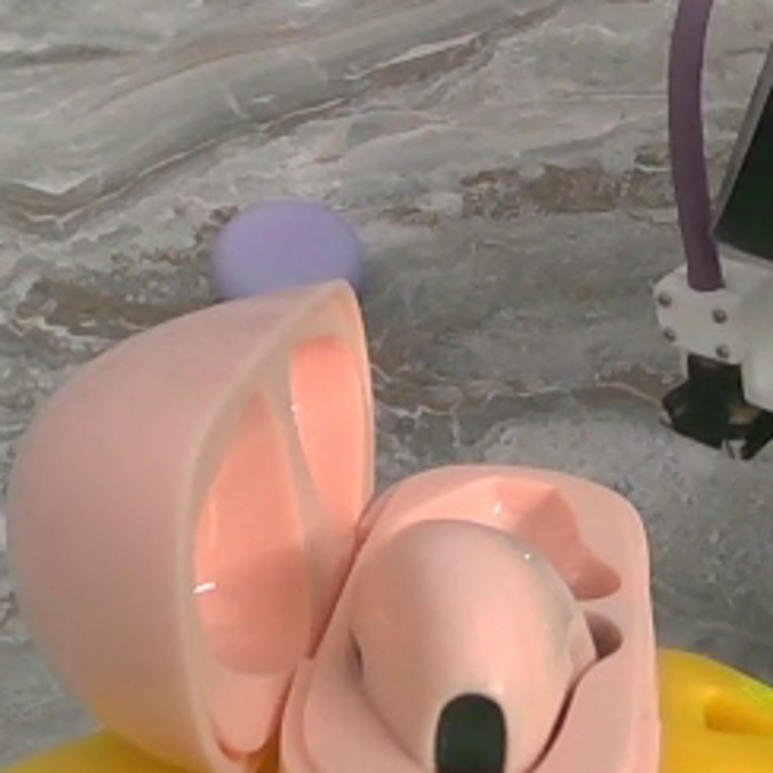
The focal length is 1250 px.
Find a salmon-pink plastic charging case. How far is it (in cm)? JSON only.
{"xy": [435, 651], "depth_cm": 6.3}
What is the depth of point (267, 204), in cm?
41.7
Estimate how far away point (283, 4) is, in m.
0.54
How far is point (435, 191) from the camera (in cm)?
45.7
